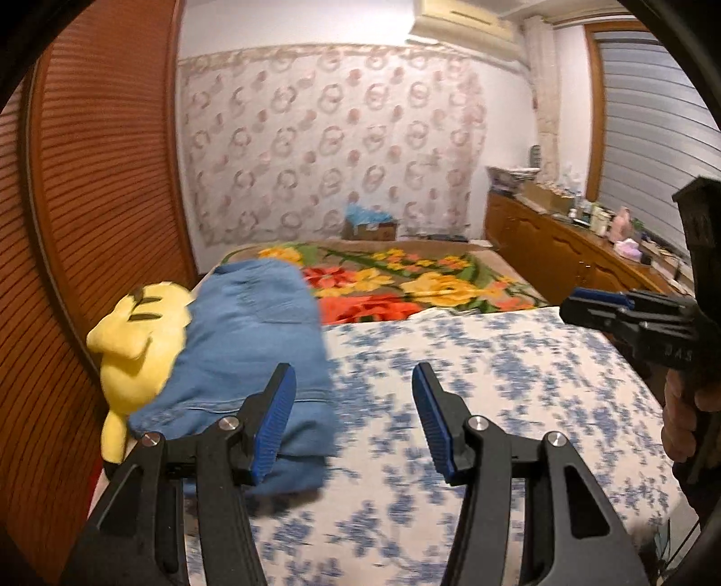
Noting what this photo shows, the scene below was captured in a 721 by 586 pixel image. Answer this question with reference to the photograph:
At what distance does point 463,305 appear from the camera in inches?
36.15

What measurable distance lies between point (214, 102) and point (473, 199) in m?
2.022

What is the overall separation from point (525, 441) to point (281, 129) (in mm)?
1948

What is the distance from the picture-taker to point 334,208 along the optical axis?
185.7 cm

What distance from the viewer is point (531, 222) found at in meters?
1.472

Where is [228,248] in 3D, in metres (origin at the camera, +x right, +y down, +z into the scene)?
(-0.924, -0.413, 1.911)

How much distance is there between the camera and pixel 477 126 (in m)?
1.594

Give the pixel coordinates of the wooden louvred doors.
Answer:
[90,203]

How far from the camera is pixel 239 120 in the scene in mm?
1444

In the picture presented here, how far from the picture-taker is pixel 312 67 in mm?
1317

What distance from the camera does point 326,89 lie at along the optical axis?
1.419 m

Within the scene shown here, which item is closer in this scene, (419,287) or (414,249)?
(419,287)

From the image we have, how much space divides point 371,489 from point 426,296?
0.822m

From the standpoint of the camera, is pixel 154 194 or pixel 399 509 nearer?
pixel 399 509

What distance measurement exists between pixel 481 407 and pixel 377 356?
5.63 inches

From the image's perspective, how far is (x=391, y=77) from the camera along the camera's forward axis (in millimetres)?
1398

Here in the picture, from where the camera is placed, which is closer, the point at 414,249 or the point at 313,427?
the point at 313,427

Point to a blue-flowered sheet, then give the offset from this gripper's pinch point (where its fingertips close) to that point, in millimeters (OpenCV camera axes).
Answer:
(495,383), offset (176, 63, 172)

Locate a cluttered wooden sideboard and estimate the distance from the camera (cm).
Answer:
(540, 243), 140.6 cm

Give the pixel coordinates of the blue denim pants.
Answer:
(252, 342)

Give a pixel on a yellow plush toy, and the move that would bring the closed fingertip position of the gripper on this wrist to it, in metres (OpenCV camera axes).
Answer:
(139, 338), offset (-0.386, 0.027, 0.266)

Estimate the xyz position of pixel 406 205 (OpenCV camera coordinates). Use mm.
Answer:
(386, -705, 1897)
